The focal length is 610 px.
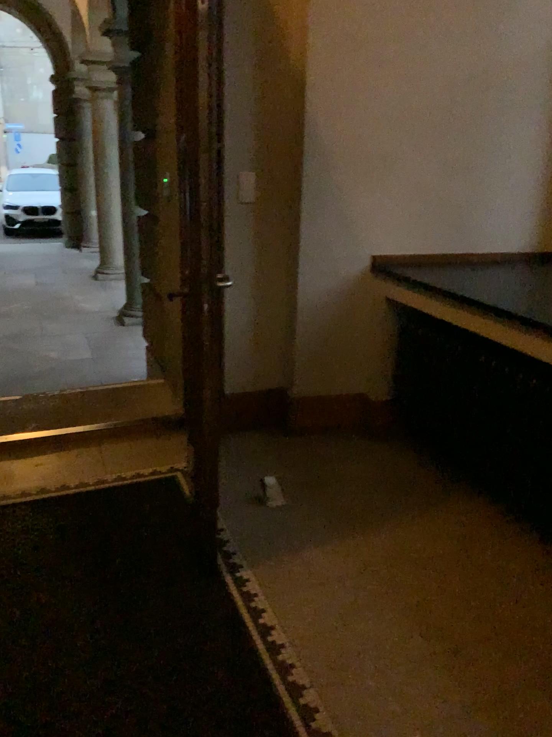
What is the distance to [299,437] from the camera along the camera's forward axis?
320 centimetres

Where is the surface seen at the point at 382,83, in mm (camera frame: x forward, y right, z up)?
(2783, 492, 1266)

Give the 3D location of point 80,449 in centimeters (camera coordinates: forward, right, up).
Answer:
(300, -96, -44)

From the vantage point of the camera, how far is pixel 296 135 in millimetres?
2906

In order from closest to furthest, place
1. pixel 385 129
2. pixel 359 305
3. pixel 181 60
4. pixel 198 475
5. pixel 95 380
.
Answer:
1. pixel 181 60
2. pixel 198 475
3. pixel 385 129
4. pixel 359 305
5. pixel 95 380

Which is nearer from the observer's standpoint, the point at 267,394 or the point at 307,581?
the point at 307,581

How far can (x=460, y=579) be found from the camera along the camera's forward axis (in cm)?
217

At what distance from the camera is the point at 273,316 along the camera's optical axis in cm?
318

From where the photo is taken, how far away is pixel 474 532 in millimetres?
2434

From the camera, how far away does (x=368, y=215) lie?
2980 millimetres

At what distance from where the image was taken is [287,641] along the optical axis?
186 cm

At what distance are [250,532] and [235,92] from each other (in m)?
1.92

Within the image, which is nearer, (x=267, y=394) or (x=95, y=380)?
(x=267, y=394)

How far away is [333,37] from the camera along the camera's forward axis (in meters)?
2.68

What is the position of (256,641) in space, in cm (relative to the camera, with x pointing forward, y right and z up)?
(186, -6, -86)

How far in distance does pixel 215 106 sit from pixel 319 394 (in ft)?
5.92

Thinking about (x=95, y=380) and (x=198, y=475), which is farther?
(x=95, y=380)

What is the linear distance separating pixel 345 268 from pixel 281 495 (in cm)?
116

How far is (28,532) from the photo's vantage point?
236 centimetres

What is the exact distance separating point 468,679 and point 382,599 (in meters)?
0.38

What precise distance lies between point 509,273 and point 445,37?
1201mm

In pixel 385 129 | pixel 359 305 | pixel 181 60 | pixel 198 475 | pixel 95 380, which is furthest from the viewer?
pixel 95 380

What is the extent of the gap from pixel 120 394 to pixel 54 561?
147 cm
